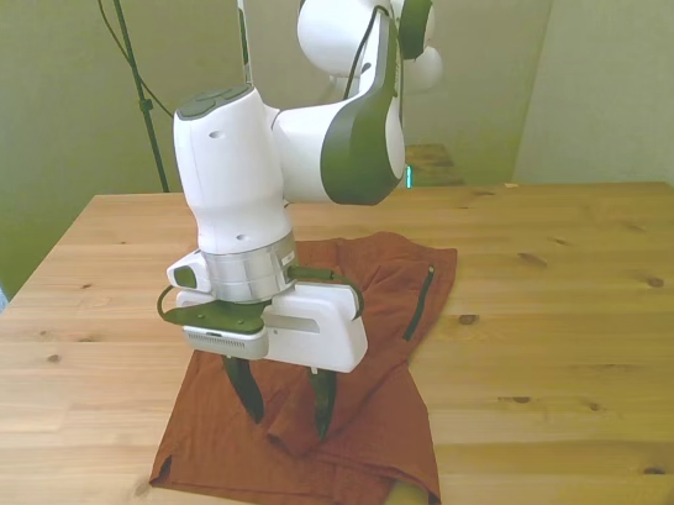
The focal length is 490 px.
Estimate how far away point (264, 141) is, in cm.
40.5
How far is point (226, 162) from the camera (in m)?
0.389
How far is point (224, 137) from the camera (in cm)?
38.4
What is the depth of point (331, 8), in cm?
56.5
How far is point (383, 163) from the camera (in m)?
0.429
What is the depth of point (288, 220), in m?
0.443
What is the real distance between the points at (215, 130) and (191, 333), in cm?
23.9
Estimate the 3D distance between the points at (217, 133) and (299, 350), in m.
0.207
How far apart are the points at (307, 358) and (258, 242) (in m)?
0.120
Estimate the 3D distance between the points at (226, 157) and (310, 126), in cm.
9.5
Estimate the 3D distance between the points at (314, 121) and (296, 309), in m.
0.170
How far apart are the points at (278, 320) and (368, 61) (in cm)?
27.5
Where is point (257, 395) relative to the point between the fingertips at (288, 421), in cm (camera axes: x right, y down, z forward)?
-3.5, -2.1, 1.9
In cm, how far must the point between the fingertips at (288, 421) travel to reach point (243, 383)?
6.3
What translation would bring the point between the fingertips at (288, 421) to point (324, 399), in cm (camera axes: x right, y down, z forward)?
3.7, -4.1, -4.8
